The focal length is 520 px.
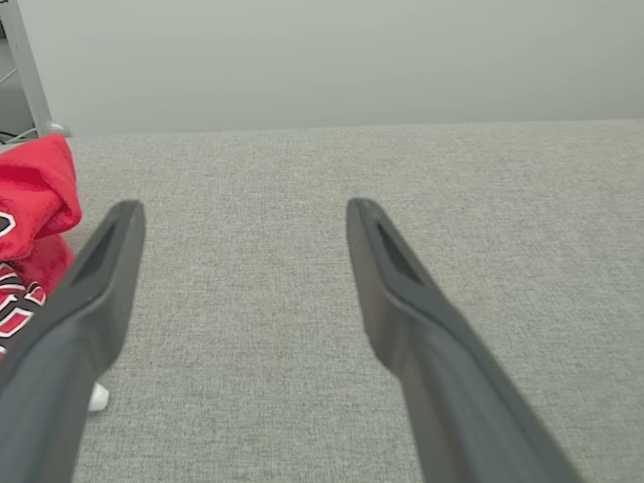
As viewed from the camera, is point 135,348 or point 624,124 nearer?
point 135,348

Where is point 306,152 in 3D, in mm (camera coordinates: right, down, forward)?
(-13, -74, 420)

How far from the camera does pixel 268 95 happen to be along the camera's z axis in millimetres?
681

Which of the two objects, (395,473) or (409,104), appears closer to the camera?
(395,473)

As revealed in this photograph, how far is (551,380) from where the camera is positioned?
0.886ft

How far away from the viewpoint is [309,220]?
346 millimetres

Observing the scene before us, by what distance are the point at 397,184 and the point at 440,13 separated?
0.352 metres

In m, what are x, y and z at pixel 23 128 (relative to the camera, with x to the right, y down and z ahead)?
(-0.731, -0.274, 1.127)

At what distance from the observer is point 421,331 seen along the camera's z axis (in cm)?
8.1

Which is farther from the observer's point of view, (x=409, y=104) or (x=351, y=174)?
(x=409, y=104)

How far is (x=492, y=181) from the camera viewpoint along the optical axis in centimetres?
39.2

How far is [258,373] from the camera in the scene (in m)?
0.260

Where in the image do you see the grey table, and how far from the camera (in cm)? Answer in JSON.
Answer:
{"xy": [601, 261], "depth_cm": 33.1}

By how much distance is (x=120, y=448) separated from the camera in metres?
0.228

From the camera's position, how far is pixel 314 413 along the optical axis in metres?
0.249

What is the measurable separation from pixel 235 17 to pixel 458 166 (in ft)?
1.180

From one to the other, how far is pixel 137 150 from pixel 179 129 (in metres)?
0.295

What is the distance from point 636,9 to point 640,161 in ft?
1.110
